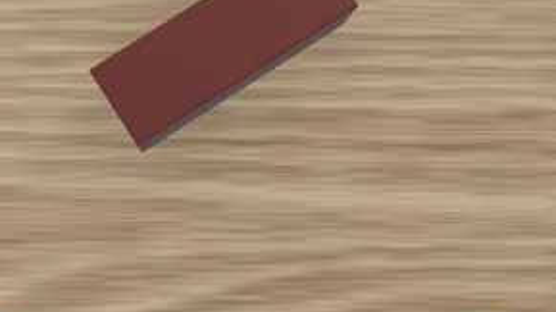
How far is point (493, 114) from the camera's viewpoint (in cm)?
36.6

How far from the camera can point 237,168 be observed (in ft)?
1.145

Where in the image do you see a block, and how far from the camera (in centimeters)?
(224, 41), 31.6 centimeters

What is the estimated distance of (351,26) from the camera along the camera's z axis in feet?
1.184

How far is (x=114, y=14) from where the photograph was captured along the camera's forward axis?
0.347 m

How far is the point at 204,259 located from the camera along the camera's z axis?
34.4cm
